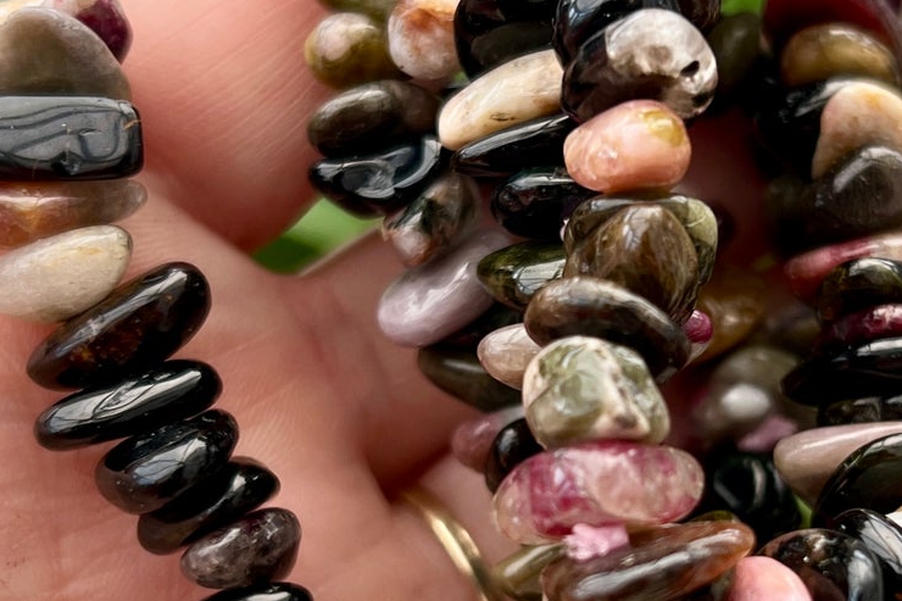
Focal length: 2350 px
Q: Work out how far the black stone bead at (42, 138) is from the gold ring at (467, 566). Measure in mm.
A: Around 46 millimeters
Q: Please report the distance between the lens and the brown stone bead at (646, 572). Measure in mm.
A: Around 137 millimeters
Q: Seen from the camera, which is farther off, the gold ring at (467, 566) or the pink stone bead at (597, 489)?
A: The gold ring
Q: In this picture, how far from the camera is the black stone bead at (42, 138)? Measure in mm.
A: Around 153 millimeters
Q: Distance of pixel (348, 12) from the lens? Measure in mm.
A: Around 165 millimeters
